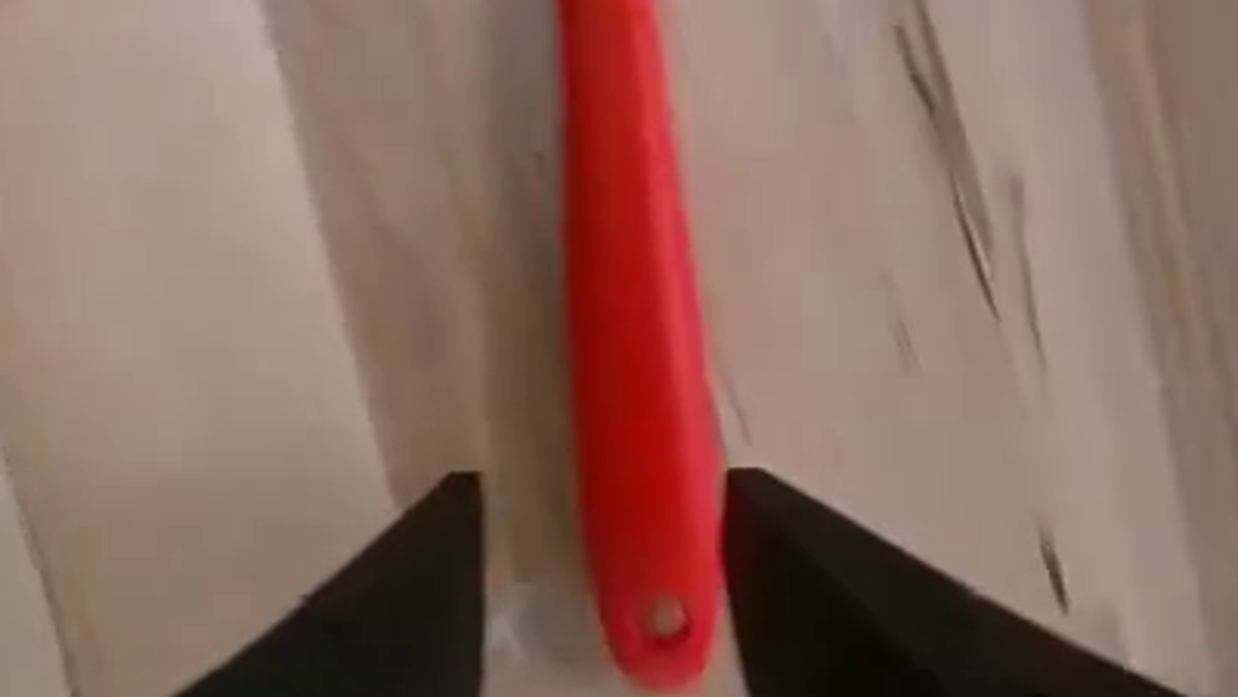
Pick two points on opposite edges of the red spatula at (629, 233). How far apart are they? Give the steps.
True size: about 1.6 cm
Edge pixels: (560, 238), (690, 229)
Size in pixels = sqrt((690 - 560)^2 + (238 - 229)^2) = 130 px
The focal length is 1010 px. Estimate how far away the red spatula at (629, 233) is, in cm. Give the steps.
Distance from the camera = focal length * true size / size in pixels = 1010 * 1.6 / 130 = 12.4 cm
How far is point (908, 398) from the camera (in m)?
0.133
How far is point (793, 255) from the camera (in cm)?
13.3
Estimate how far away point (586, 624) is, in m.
0.140
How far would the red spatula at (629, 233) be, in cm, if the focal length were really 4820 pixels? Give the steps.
Distance from the camera = focal length * true size / size in pixels = 4820 * 1.6 / 130 = 59.3 cm
